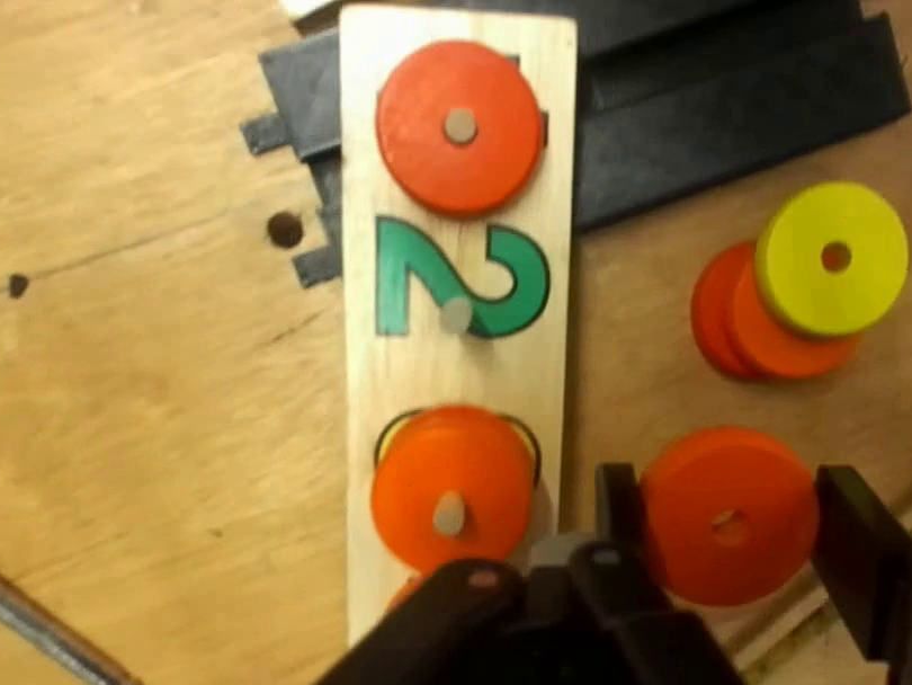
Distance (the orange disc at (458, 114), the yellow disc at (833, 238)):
92 mm
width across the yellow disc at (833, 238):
36 mm
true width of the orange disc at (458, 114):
36 mm
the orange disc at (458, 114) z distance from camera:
179 mm
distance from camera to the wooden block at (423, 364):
201 mm
